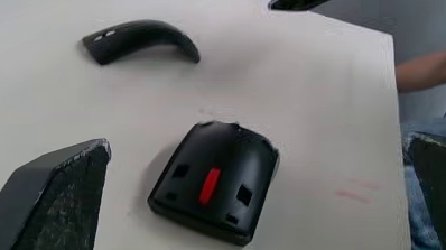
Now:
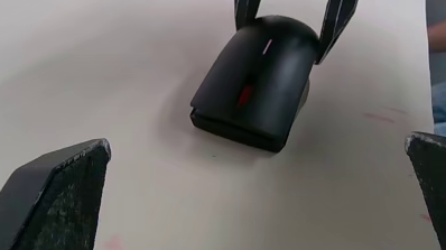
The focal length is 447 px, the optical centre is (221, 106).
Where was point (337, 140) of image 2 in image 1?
[308, 227]
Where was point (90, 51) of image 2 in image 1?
[41, 109]
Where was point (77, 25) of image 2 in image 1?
[30, 75]
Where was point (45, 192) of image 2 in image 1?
on the gripper
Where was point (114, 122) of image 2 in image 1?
hidden
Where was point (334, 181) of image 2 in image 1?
out of view
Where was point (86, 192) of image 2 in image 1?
on the gripper
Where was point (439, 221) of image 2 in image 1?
on the gripper
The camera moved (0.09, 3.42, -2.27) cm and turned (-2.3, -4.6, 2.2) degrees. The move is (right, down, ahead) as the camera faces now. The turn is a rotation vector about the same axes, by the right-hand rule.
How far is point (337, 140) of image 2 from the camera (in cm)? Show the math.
In image 1: (308, 227)
Lens distortion: small
Corrected for the turn = (308, 227) rotated by (2.3, 4.6, -2.2) degrees = (349, 206)
Shift in y = 206 - 140 = 66 px
Pixels from centre = 206 - 106 = 100 px
Depth = (focal length · move down - pixels from centre · move ahead) / shift = (447 · 3.42 - 100 · (-2.27)) / 66 = (1528.74 - (-227)) / 66 = 1755.74 / 66 = 26.6 cm
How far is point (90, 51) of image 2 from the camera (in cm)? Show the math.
In image 1: (41, 109)
Lens distortion: small
Corrected for the turn = (41, 109) rotated by (2.3, 4.6, -2.2) degrees = (81, 97)
Shift in y = 97 - 51 = 46 px
Pixels from centre = 97 - 106 = -9 px
Depth = (focal length · move down - pixels from centre · move ahead) / shift = (447 · 3.42 - (-9) · (-2.27)) / 46 = (1528.74 - 20.43) / 46 = 1508.31 / 46 = 32.8 cm
